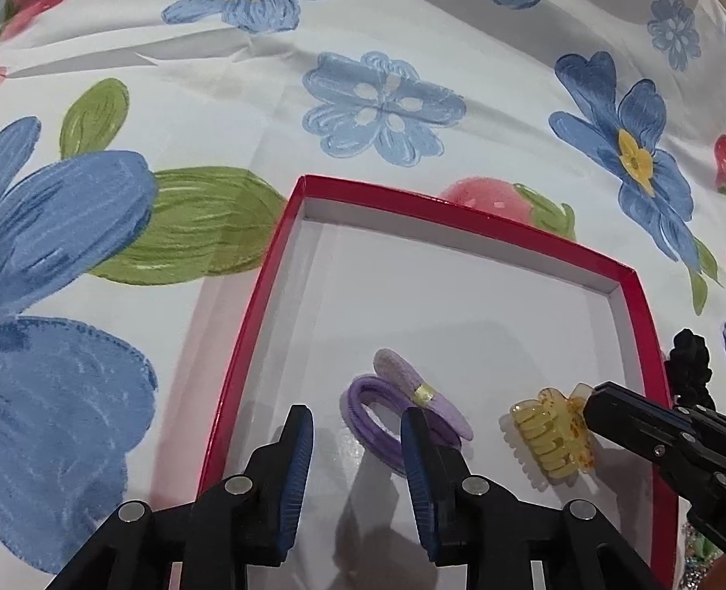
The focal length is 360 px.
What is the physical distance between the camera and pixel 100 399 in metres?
0.105

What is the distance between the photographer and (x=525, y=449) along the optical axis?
0.141 meters

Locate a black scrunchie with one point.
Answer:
(689, 362)

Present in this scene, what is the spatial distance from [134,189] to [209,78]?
0.101 m

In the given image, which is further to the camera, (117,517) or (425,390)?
(425,390)

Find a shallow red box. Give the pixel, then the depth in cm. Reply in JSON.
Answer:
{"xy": [249, 350], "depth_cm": 12.6}

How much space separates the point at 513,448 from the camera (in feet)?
0.462

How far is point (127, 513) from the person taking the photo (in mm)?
58

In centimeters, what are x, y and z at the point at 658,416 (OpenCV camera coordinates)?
(11.4, 4.3, 9.9)

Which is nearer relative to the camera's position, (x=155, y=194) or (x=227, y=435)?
(x=227, y=435)

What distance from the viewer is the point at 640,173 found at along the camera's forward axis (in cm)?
30.9

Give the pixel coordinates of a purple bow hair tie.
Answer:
[393,394]

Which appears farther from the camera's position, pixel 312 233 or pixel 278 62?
pixel 278 62

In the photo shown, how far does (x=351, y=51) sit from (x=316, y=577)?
0.302 meters

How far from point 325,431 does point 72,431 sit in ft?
0.327

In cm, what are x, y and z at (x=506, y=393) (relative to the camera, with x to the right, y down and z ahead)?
(6.6, 4.4, 15.4)

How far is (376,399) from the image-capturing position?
0.136 m

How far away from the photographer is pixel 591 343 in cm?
18.1

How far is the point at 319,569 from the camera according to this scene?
10.1 centimetres

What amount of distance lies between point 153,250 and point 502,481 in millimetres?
180
